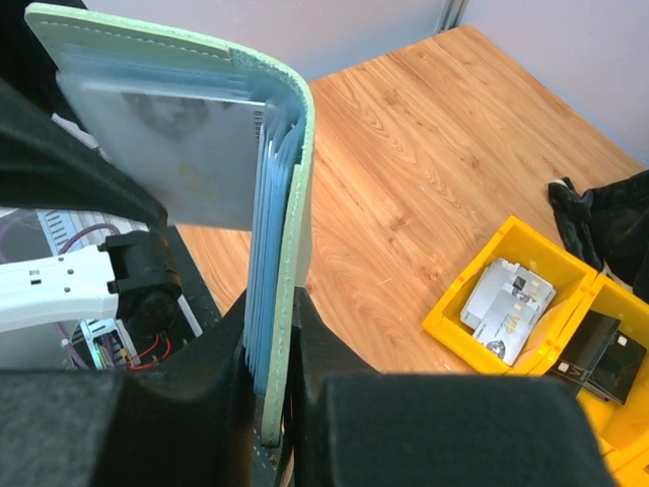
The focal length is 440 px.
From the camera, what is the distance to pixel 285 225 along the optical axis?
91 mm

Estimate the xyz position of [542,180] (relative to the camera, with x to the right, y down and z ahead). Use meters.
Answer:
(0.341, -0.100, 0.708)

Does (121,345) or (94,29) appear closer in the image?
(94,29)

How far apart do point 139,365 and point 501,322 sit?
44.4 centimetres

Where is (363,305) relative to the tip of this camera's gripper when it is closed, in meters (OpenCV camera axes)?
(0.066, 0.063, 0.427)

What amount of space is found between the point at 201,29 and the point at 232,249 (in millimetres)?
319

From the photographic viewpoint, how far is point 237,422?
0.089 metres

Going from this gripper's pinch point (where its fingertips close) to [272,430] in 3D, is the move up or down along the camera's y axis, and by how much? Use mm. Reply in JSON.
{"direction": "down", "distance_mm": 17}

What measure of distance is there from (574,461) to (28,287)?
0.437m

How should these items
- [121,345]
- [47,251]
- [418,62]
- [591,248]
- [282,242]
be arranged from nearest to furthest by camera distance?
[282,242] < [121,345] < [47,251] < [591,248] < [418,62]

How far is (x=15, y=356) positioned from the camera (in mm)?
500

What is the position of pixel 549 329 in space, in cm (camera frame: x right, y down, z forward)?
(25.2, 9.6, 50.7)

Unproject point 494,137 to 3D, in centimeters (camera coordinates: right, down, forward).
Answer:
(28.2, -17.7, 74.6)

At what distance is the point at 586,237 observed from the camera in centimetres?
63.6

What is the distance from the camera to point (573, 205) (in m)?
0.645

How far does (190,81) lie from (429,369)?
0.501 metres

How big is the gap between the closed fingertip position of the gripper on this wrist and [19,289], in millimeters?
330

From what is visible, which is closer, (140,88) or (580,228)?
(140,88)

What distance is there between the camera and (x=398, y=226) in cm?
64.2

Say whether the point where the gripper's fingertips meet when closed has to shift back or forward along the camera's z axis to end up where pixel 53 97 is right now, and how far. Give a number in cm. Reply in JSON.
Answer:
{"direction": "forward", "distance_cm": 2.2}

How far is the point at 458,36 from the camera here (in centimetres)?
87.6

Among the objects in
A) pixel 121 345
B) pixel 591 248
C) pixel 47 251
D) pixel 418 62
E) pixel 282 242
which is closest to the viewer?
pixel 282 242

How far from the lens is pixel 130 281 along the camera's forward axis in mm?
409

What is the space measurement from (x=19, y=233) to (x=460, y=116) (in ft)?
2.357

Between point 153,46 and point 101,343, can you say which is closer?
point 153,46

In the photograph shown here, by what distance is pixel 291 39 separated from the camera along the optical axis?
2.356 ft
